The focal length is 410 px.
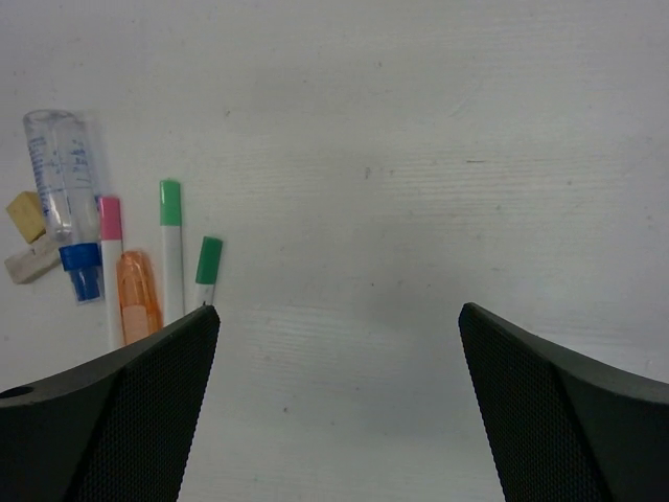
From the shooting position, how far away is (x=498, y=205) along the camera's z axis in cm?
23.5

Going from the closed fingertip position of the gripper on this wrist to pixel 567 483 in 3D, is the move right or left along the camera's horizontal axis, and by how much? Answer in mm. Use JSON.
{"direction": "right", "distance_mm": 47}

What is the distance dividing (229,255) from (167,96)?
0.116m

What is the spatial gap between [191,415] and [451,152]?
192 millimetres

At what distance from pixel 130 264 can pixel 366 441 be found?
0.194 meters

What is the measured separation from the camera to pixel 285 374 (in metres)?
0.266

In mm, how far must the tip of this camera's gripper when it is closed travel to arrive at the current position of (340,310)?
109

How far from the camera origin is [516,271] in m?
0.234

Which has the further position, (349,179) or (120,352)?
(349,179)

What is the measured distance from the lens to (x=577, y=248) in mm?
227

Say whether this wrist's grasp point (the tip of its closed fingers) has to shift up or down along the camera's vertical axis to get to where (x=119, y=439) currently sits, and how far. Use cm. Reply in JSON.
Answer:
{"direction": "down", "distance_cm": 2.0}

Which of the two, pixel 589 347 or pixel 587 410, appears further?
pixel 589 347

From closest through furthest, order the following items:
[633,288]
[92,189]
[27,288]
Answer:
[633,288] < [92,189] < [27,288]

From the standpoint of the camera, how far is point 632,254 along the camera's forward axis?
0.725ft

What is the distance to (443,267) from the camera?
243mm

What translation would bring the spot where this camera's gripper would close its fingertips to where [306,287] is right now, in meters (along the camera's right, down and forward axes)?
(-0.021, 0.001, 0.112)

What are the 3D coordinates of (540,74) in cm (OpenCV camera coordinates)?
(11.1, -10.2, 22.7)

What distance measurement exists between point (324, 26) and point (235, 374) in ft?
0.754

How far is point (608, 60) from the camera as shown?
220 millimetres

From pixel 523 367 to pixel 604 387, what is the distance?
0.98 inches

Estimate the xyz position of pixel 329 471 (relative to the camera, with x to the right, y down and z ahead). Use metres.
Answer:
(-0.008, 0.137, 0.262)

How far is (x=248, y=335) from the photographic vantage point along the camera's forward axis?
27.1cm

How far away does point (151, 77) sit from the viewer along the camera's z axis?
0.278m

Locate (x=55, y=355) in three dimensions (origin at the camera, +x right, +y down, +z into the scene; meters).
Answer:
(-0.215, 0.073, 0.304)

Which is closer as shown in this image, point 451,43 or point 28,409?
point 28,409

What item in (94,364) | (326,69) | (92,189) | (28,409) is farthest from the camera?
(92,189)

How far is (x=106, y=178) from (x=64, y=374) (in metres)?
0.241
